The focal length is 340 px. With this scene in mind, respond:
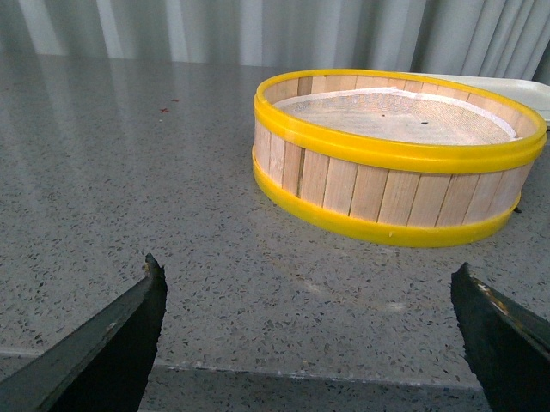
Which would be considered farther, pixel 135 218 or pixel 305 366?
pixel 135 218

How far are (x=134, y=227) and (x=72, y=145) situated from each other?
0.560ft

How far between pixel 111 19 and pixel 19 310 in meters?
0.705

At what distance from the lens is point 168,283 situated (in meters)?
0.183

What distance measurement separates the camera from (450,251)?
8.55 inches

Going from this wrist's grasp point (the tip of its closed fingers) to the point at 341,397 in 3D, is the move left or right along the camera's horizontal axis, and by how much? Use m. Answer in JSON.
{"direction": "right", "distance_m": 0.019}

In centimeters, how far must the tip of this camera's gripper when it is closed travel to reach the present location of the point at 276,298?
8.1

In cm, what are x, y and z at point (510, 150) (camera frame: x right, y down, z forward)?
(13.7, -3.5, 19.7)

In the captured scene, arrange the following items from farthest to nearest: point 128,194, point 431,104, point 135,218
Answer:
point 431,104
point 128,194
point 135,218

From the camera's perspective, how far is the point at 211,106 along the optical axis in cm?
46.4

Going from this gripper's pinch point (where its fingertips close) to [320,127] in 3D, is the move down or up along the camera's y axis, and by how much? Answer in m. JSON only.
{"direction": "up", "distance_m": 0.071}

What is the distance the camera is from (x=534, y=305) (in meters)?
0.181

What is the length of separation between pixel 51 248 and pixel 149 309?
15.5 cm

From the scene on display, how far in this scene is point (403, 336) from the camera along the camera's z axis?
0.161m

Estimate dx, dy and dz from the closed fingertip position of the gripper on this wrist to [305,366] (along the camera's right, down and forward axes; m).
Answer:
(0.004, 0.045, 0.044)

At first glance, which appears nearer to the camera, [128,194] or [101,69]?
[128,194]

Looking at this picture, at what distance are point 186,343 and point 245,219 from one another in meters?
0.102

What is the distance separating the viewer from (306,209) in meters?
0.231

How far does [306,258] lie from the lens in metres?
0.205

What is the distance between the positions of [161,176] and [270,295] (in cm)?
16.0

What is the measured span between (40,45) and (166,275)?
2.599 ft

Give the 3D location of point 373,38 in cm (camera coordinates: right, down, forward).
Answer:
(20.7, -36.3, 71.5)

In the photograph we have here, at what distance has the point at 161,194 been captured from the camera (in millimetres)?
261

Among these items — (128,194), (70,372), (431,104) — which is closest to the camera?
(70,372)

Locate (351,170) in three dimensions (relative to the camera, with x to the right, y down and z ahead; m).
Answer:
(0.045, -0.024, 0.203)

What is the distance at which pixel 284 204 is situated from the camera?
0.805 ft

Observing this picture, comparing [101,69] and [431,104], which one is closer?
[431,104]
